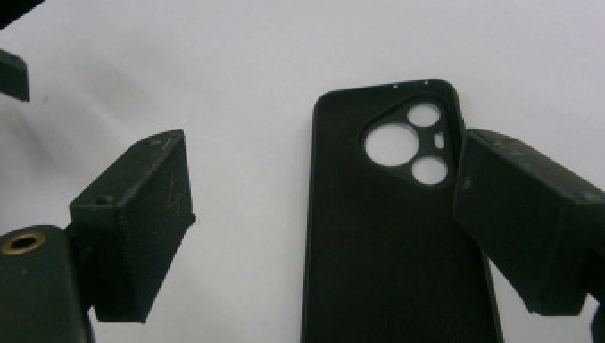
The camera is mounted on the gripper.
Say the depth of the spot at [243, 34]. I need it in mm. 294
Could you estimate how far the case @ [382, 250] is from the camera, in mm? 180
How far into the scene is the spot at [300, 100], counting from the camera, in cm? 24.5
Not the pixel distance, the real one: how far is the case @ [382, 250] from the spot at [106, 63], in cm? 27.4
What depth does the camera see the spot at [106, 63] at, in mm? 317
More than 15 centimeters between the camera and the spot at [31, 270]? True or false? False
